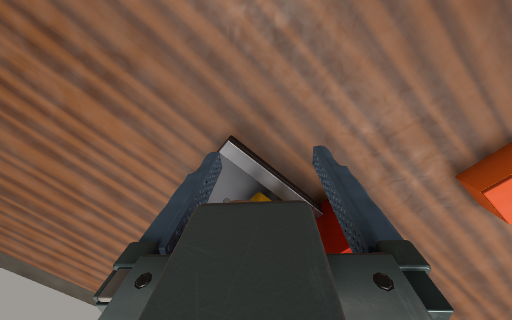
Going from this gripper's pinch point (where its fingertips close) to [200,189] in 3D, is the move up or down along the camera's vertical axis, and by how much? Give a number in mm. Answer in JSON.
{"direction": "down", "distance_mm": 21}

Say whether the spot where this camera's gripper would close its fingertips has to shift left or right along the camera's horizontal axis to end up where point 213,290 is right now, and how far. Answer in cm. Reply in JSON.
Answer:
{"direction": "left", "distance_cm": 1.6}

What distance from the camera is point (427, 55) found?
0.900ft

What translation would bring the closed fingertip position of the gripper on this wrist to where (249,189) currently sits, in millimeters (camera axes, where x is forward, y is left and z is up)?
(201, 21, -60)

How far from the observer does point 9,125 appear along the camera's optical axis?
0.363 m

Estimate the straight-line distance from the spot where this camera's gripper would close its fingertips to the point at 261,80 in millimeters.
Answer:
182

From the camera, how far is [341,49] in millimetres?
277

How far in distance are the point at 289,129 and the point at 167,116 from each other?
0.217 m

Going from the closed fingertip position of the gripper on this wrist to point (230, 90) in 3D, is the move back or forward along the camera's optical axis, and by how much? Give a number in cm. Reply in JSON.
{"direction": "forward", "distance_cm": 14.3}

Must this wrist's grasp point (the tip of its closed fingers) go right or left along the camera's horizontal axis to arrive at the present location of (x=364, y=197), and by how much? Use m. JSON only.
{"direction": "right", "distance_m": 0.046}

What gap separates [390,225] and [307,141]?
0.274m

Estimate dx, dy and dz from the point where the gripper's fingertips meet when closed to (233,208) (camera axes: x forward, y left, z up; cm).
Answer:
(-12.0, 1.5, -1.5)

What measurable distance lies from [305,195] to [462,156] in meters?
0.284

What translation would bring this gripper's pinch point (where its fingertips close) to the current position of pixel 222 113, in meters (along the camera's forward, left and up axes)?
(0.161, 0.067, 0.078)

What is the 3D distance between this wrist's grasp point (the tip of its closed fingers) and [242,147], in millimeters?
168

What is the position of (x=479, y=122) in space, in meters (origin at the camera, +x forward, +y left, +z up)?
(0.312, -0.367, 0.062)

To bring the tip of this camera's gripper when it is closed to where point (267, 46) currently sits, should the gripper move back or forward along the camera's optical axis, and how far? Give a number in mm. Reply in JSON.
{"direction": "forward", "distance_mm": 112}

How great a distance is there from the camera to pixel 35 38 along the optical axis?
293mm

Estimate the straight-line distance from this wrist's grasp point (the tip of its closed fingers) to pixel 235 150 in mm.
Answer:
158

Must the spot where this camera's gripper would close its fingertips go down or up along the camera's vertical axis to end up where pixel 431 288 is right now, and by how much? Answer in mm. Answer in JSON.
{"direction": "down", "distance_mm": 41}
